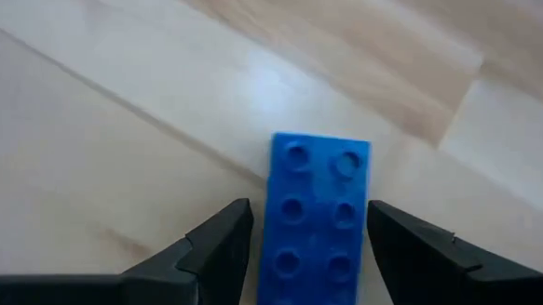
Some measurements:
The z-distance from the camera to the long blue block at pixel [313, 222] is 97 mm.
The estimated distance from pixel [378, 254] to the long blue block at pixel [313, 222] is 23 mm.
Of pixel [434, 291] and pixel [378, 254], the more remote from the camera is pixel [378, 254].
Out of pixel [245, 290] and pixel [427, 284], the one further from the camera is pixel [245, 290].
Pixel [78, 258] appears at a camera distance of 113 mm.
The estimated depth of pixel [451, 94] from the camera is 120 mm.
The image puts pixel [182, 153] at a depth of 116 mm.
